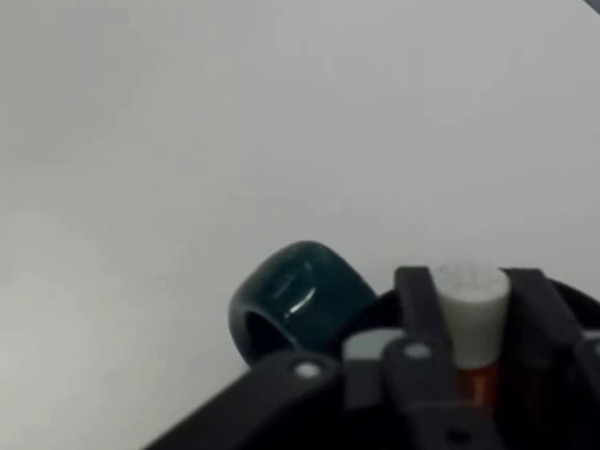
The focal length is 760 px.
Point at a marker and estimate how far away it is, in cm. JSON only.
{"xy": [470, 282], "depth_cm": 17.1}
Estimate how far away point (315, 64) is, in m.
0.310
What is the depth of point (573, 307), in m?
0.187
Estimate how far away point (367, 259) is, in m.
0.281
